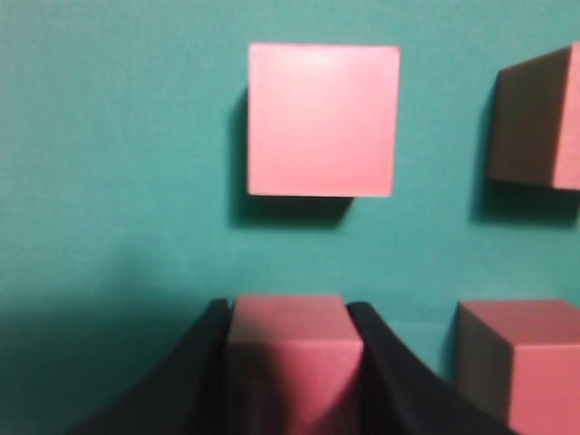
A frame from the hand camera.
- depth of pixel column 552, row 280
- That's 131mm.
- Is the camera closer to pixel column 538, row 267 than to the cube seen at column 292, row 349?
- no
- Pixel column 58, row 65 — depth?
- Somewhere near 118mm.
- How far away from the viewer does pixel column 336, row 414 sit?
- Looks like 95mm.
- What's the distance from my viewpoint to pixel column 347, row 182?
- Its depth is about 94mm.
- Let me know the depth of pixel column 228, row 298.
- Pixel column 228, row 298 sits about 127mm away.
